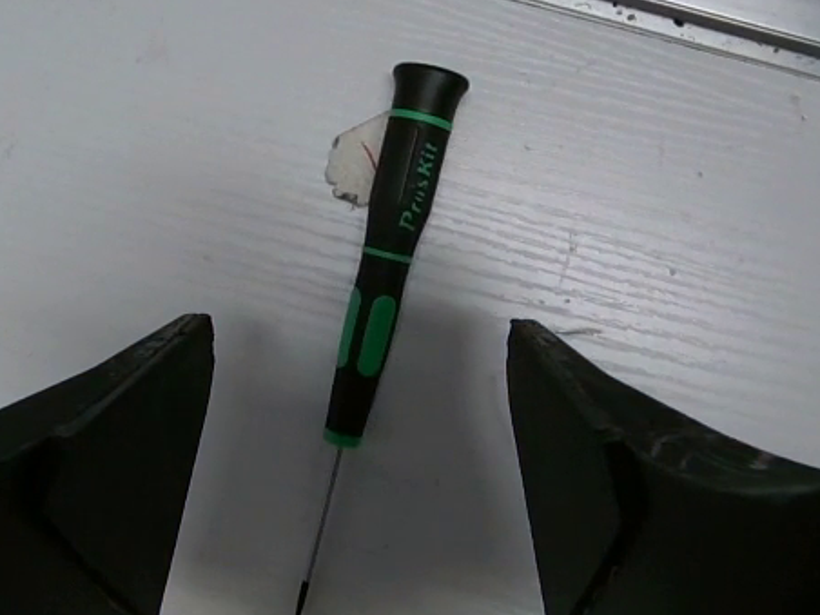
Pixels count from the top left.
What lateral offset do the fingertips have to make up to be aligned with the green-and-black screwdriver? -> Laterally, the green-and-black screwdriver lies away from the gripper tips by 17 mm to the right.
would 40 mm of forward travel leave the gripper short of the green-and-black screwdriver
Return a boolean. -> True
